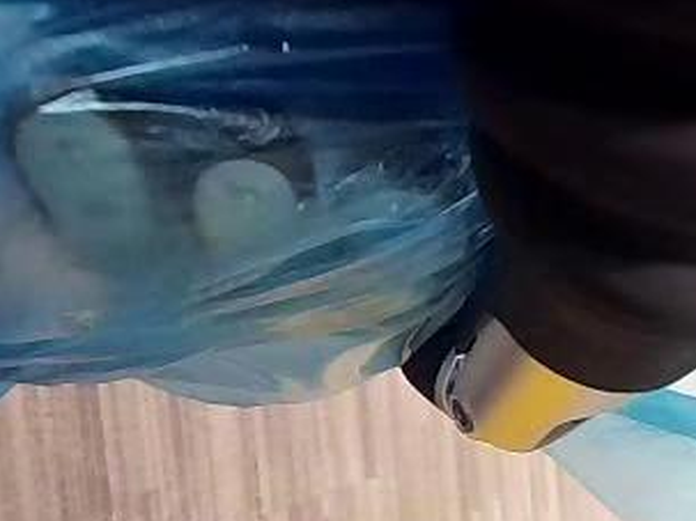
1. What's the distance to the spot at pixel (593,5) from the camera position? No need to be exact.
6 centimetres.
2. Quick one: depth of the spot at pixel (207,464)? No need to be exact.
83 centimetres.
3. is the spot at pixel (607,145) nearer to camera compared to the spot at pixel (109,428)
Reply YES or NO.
YES.
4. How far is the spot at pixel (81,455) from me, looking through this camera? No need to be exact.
72 centimetres.
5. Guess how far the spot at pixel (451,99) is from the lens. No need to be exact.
10 centimetres.
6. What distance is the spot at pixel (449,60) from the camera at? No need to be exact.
9 centimetres.
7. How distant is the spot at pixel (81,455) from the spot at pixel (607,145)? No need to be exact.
74 centimetres.
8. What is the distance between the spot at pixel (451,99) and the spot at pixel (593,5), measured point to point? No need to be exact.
4 centimetres.
